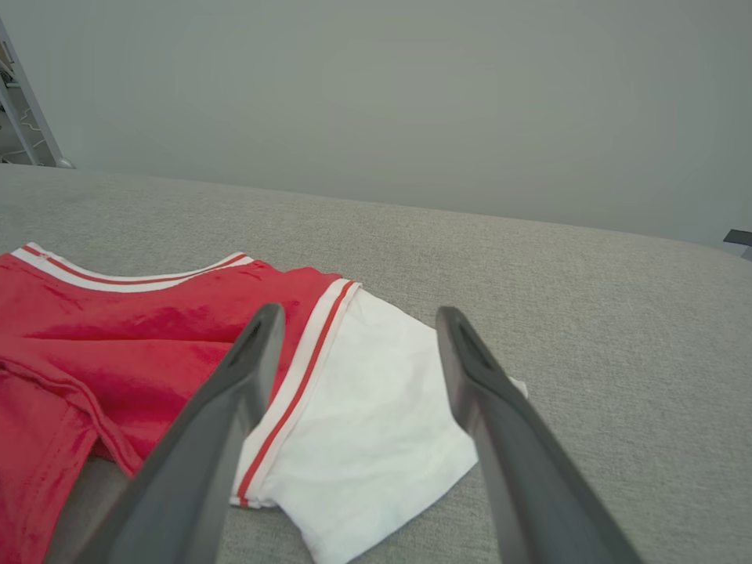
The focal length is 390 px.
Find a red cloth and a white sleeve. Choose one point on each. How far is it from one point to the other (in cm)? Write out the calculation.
Red cloth: at (42, 366), depth: about 17.0 cm
White sleeve: at (376, 453), depth: about 17.9 cm
Offset across the image: about 15.7 cm
Depth offset = 17.9 - 17.0 = 0.9 cm
Total distance = sqrt(offset across the image^2 + depth offset^2) = sqrt(15.7^2 + 0.9^2) = 15.7 cm
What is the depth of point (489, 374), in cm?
8.2
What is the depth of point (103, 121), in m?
0.671
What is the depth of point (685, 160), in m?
0.458
